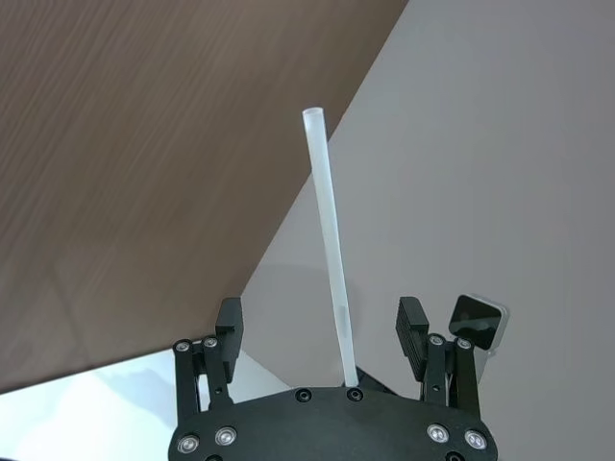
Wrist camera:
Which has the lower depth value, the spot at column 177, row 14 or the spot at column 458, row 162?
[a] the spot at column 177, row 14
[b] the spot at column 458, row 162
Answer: a
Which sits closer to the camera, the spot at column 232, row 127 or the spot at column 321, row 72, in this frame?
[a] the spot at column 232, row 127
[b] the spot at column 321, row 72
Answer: a
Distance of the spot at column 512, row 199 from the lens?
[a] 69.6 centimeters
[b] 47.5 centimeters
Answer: a
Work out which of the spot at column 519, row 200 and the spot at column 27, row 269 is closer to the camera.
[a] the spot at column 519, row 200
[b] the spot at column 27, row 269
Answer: b
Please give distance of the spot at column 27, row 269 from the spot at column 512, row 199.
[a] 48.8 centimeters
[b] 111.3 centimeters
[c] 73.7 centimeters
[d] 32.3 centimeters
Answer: c
